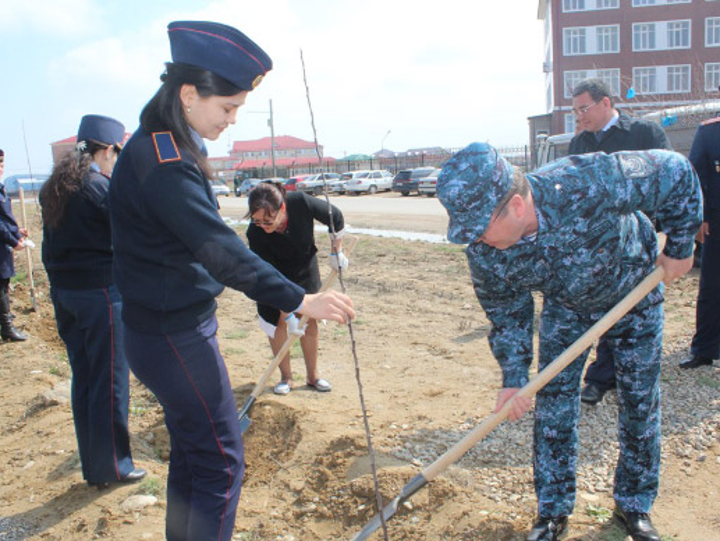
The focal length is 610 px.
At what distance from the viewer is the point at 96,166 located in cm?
319

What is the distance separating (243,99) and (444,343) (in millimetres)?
3757

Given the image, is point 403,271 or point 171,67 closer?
point 171,67

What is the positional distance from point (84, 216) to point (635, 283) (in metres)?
2.58

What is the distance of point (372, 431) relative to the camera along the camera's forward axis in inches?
148

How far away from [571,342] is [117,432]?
7.59ft

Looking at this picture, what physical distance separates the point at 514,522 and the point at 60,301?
246 centimetres

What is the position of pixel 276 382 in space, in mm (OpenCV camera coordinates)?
(-656, 880, 4791)

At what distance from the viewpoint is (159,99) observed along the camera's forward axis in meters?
1.98

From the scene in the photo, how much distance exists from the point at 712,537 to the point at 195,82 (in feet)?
9.00

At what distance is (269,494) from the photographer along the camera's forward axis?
3293mm

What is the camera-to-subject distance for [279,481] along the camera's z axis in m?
3.39

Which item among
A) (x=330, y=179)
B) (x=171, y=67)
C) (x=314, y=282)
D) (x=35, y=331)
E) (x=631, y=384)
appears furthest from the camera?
(x=330, y=179)

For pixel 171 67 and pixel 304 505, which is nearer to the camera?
pixel 171 67

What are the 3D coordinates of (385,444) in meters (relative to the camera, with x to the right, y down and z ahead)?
(0.15, 1.02, 3.58)

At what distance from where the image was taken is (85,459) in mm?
3197

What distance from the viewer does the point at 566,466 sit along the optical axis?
8.36 ft

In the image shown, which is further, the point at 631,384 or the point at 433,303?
the point at 433,303

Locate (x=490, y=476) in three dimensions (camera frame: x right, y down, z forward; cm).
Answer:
(68, 107, 316)

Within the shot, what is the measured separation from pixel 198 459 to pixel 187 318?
19.1 inches

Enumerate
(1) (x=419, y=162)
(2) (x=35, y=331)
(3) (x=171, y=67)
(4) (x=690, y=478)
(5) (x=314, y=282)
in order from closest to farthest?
(3) (x=171, y=67)
(4) (x=690, y=478)
(5) (x=314, y=282)
(2) (x=35, y=331)
(1) (x=419, y=162)

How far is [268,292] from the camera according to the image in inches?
74.9

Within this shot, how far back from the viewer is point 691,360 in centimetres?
436
